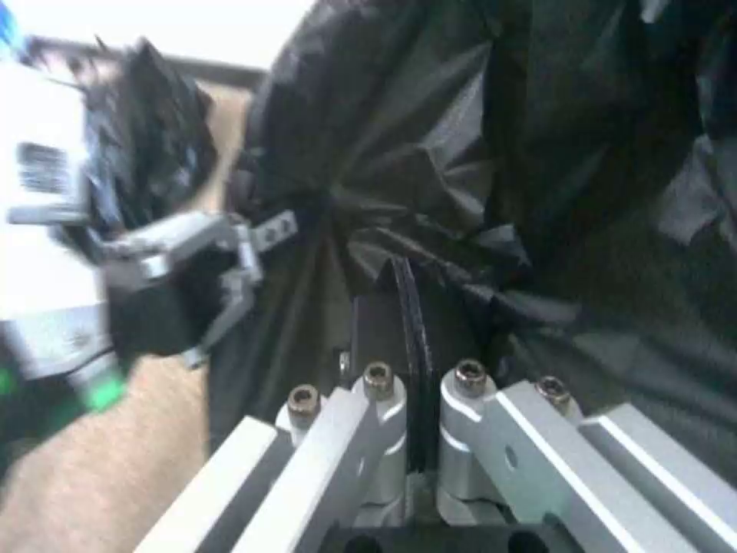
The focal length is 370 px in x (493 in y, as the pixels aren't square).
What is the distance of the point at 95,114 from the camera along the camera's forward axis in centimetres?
72.5

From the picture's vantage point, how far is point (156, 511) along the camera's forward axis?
552 mm
